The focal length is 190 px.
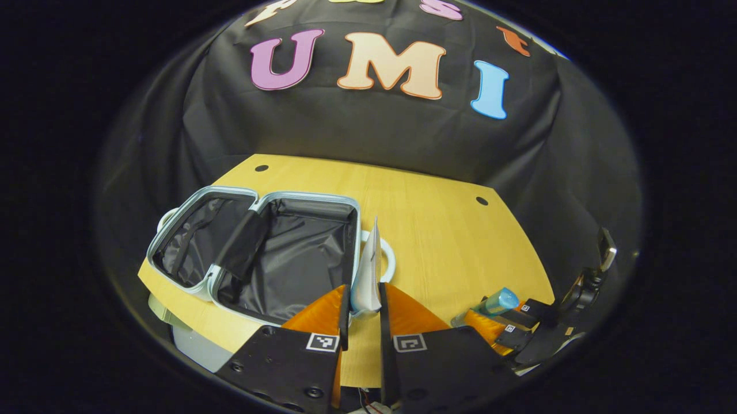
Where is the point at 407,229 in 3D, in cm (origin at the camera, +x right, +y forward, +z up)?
(9.6, 43.8, -5.0)

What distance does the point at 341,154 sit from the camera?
64.8 centimetres

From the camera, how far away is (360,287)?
4.52 inches

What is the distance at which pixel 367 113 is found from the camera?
527 millimetres

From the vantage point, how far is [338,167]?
65.3 cm

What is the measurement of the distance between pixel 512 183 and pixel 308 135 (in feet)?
2.968

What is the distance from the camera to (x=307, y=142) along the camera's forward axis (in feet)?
2.027

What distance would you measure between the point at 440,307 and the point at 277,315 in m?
0.285

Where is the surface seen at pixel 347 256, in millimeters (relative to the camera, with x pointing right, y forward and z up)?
(-39, 328, -95)

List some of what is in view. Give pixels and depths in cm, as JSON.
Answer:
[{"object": "desk", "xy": [437, 230], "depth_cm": 44.4}, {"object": "tube", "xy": [500, 301], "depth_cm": 16.4}, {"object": "open suitcase", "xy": [270, 253], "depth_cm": 32.3}]

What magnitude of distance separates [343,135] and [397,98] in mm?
240

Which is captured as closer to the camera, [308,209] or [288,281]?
[288,281]

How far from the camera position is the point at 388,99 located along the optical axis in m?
0.488

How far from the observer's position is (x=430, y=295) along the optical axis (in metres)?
0.297

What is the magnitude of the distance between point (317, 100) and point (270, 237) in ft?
1.642

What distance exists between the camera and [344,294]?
119 millimetres

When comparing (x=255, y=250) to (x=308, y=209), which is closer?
(x=255, y=250)

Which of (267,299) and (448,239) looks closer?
(267,299)
